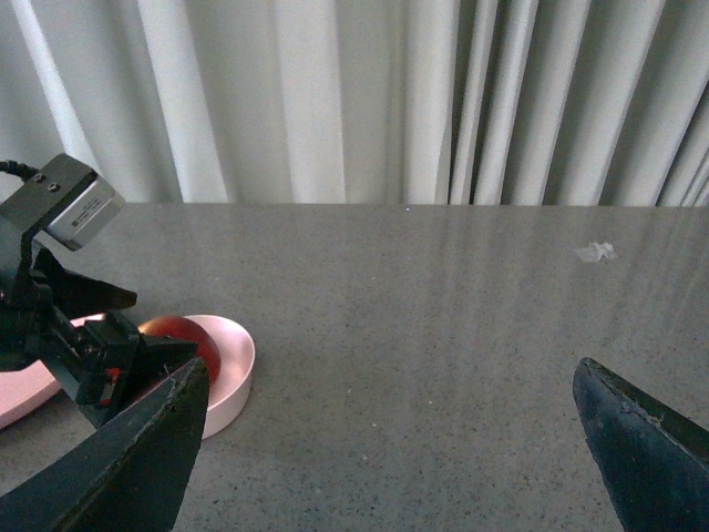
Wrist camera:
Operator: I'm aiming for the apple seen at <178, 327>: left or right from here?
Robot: Left, as far as I can tell.
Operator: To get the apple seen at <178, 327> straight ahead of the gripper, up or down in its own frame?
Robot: It's down.
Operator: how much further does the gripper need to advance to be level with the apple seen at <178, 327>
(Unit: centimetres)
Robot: Close to 22.1 cm.
